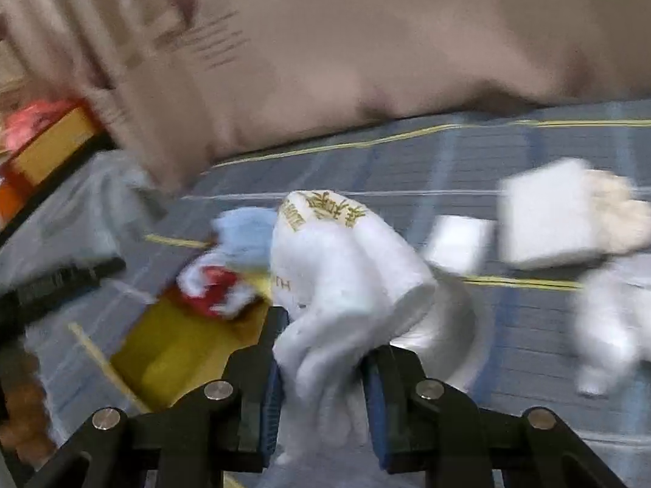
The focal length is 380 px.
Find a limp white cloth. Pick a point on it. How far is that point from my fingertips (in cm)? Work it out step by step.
Where the fingertips would meet: pixel (326, 325), depth: about 12.9 cm
Limp white cloth: pixel (350, 285), depth: about 9.0 cm
Forward = object depth - fingertip depth = 9.0 - 12.9 = -3.9 cm
Right of the fingertips: about 0.5 cm
Down from the fingertips: about -2.1 cm
Straight-line distance = sqrt(forward^2 + right^2 + down^2) = sqrt((-3.9)^2 + 0.5^2 + (-2.1)^2) = 4.5 cm
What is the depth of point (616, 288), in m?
0.16
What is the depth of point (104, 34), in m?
0.56
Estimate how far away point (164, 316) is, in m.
0.37
